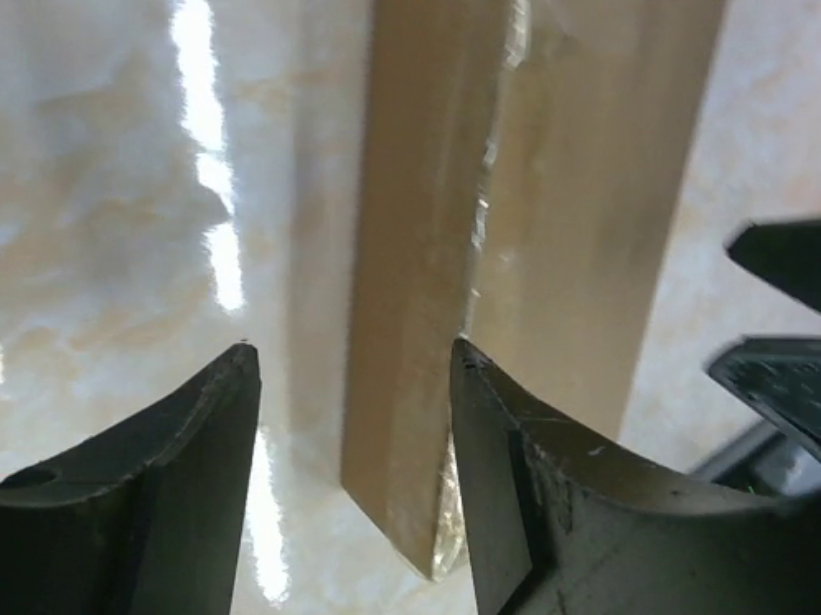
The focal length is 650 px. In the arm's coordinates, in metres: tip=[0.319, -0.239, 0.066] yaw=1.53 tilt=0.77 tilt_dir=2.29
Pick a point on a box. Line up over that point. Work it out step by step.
Box: pixel (534, 84)
Spot straight below the gripper: (252, 290)
Error right in the picture ≈ 0.050 m
Error up in the picture ≈ 0.058 m
Picture right, in the arm's axes = (cos(yaw), sin(yaw)) = (cos(1.53), sin(1.53)) = (0.041, 0.999)
Picture up, in the arm's axes = (-sin(yaw), cos(yaw)) = (-0.999, 0.041)
Move = error right × picture right + error up × picture up = 0.050 × (0.041, 0.999) + 0.058 × (-0.999, 0.041) = (-0.056, 0.052) m
Goal = tip + move = (0.319, -0.239) + (-0.056, 0.052) = (0.263, -0.187) m
Length of the move = √((-0.056)² + 0.052²) = 0.076 m
Lined up already (within 0.02 m)? 0.076 ≥ 0.02, so no
